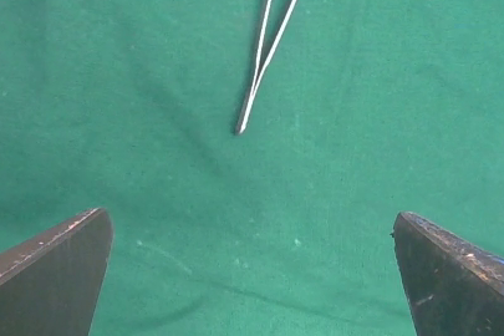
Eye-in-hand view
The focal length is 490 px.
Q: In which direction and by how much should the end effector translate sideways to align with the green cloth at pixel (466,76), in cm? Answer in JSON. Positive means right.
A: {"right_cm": 12.8}
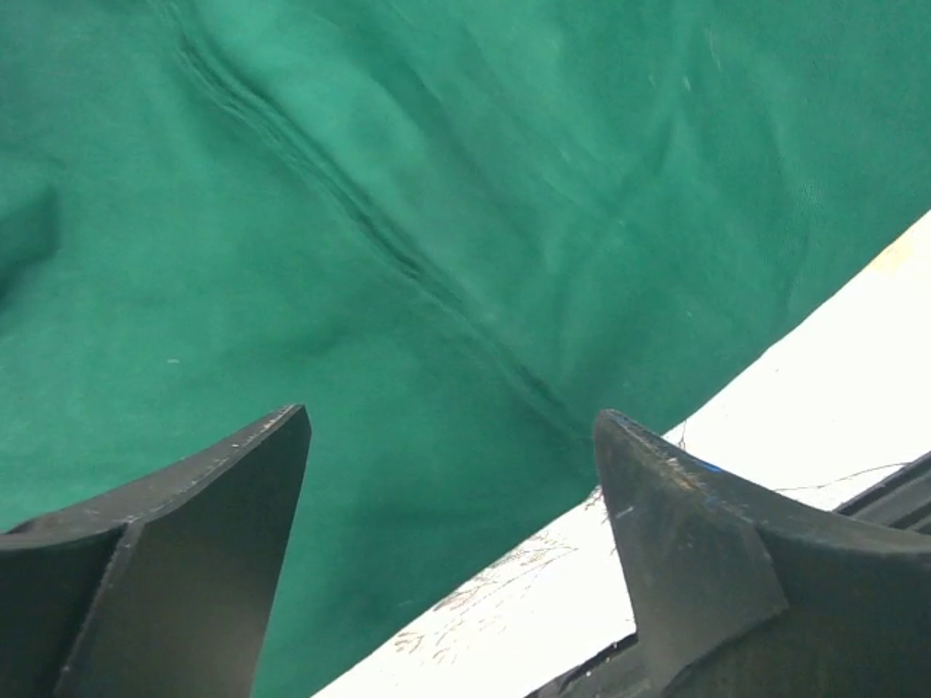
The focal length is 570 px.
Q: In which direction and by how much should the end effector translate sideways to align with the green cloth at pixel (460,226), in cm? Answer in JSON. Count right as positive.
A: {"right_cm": 0.3}
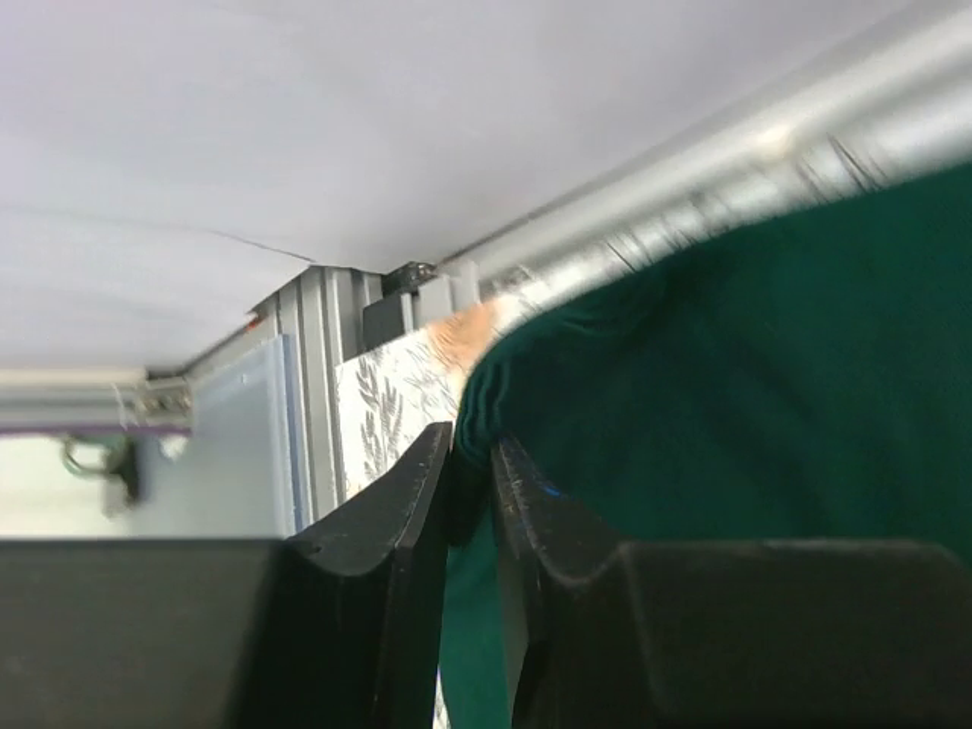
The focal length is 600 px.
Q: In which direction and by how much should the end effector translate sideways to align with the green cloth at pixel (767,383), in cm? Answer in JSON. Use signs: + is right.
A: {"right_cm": 7.8}
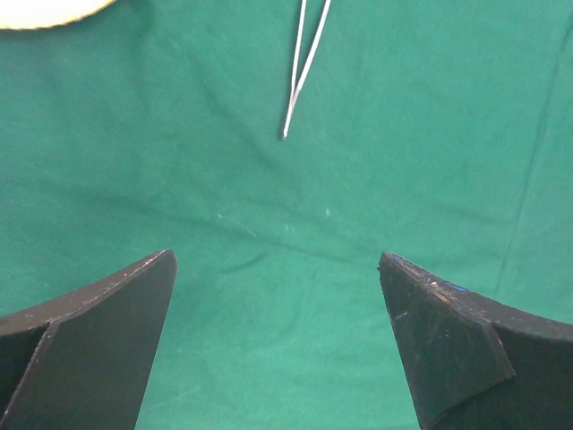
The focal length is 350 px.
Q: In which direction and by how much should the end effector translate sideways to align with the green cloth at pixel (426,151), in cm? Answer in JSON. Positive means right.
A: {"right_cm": 12.1}
